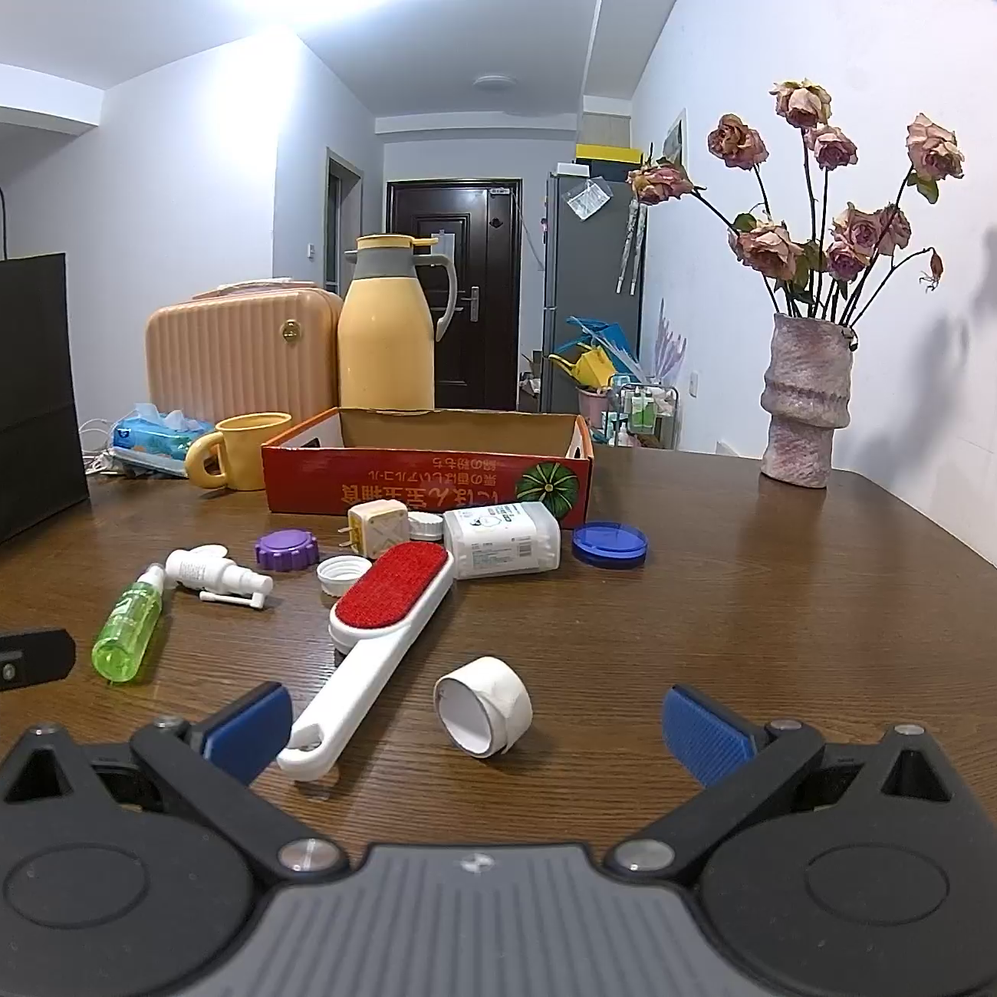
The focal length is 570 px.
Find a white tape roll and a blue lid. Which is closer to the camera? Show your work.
White tape roll: at (484, 708), depth ~ 24.7 cm
Blue lid: at (607, 544), depth ~ 47.3 cm
Comparison: 24.7 < 47.3
Closer: white tape roll
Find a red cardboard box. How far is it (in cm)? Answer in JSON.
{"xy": [445, 459], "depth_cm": 51.8}
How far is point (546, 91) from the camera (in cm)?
312.3
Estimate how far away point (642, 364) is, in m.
2.896
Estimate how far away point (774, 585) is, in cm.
43.9
